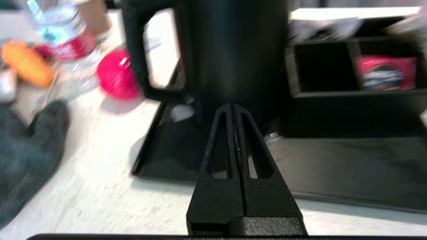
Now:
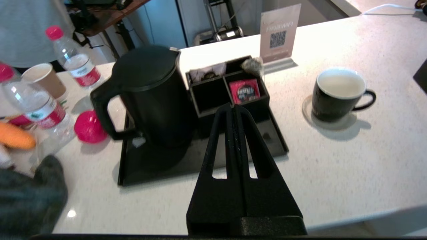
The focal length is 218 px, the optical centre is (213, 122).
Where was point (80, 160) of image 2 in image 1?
[95, 119]
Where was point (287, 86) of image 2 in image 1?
out of view
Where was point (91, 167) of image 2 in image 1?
[105, 132]
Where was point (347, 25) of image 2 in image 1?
out of view
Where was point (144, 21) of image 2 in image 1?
out of view
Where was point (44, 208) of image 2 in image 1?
[21, 172]
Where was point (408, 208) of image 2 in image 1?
out of view
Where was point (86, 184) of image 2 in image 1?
[90, 156]
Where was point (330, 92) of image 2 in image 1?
out of view
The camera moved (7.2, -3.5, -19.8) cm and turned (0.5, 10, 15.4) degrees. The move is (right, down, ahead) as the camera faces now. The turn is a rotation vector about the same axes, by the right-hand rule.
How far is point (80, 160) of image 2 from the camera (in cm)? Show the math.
Match in image 1: (95, 119)
Lens distortion: small
Corrected for the turn = (95, 119) rotated by (-0.5, -10, -15.4) degrees = (45, 161)
Disparity in x = 45 - 80 = -35 px
Pixels from centre = 45 - 213 = -168 px
Depth = (focal length * move right - pixels from centre * move ahead) / disparity = (218 * 7.2 - (-168) * (-19.8)) / (-35) = (1569.6 - 3326.4) / (-35) = -1756.8 / (-35) = 50.2 cm
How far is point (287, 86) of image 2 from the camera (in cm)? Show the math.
Match in image 1: out of view, so can't triangulate
Estimated depth ~ 55.7 cm
